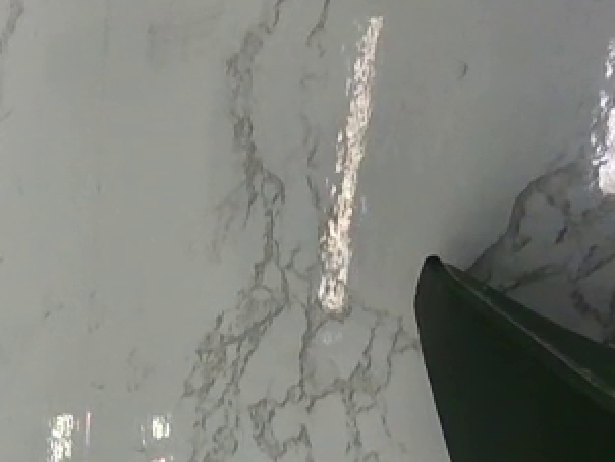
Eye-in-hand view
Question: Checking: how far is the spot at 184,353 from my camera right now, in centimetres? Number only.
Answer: 21.6

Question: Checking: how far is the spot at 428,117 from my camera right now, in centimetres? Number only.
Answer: 15.4

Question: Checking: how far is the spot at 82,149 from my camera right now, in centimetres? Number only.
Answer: 23.9

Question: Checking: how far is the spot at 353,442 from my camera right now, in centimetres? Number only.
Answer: 17.8

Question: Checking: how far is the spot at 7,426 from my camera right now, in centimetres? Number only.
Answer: 29.9

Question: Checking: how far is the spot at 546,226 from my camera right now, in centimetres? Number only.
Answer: 14.1

